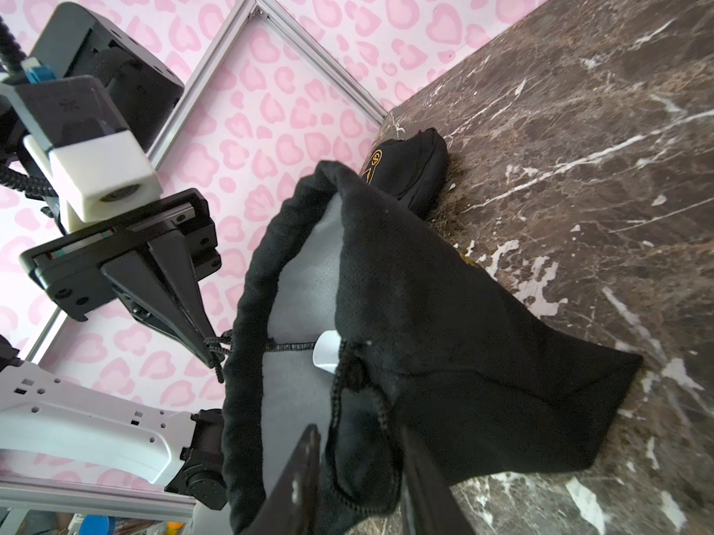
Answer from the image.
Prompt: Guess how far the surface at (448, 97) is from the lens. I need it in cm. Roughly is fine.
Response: 55

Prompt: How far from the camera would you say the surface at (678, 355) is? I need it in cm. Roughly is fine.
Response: 17

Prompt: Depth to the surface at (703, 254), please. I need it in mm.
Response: 185

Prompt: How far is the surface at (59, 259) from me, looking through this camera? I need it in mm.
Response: 164

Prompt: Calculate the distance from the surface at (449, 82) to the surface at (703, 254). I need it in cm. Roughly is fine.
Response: 51

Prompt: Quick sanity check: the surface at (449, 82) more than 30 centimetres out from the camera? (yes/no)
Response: yes

